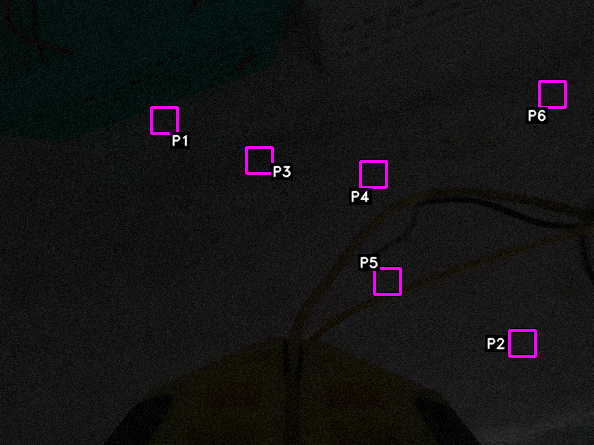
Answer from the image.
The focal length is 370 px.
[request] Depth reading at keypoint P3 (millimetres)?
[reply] It's roughly 272 mm from the lens.
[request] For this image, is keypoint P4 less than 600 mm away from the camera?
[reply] yes
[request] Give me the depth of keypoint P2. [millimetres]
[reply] Keypoint P2 sits about 232 mm away.
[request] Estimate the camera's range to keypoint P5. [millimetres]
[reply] 248 mm or so.
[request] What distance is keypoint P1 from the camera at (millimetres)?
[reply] It's 286 mm away.
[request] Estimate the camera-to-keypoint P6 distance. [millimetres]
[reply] Estimated at 254 mm.
